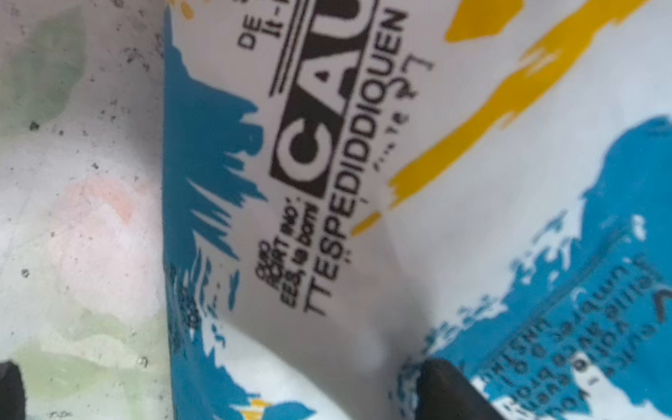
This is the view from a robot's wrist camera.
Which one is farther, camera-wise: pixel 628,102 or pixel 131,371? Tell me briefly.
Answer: Between pixel 628,102 and pixel 131,371, the greater distance from the camera belongs to pixel 131,371.
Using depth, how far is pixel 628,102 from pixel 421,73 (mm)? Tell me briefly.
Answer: The direct distance between pixel 628,102 and pixel 421,73 works out to 30 mm.
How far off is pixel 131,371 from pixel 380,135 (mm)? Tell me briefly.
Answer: Pixel 131,371 lies at a distance from pixel 380,135 of about 113 mm.
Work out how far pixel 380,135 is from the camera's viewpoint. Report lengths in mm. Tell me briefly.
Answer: Pixel 380,135 appears at a camera distance of 89 mm.
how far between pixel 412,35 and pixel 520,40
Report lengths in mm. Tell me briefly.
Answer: The distance separating pixel 412,35 and pixel 520,40 is roughly 16 mm.
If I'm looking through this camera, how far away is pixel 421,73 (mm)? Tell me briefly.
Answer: The z-distance from the camera to pixel 421,73 is 85 mm.
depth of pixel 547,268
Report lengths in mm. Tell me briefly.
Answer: The estimated depth of pixel 547,268 from the camera is 98 mm.
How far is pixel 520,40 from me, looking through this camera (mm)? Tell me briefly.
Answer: From the viewpoint of this photo, pixel 520,40 is 82 mm away.
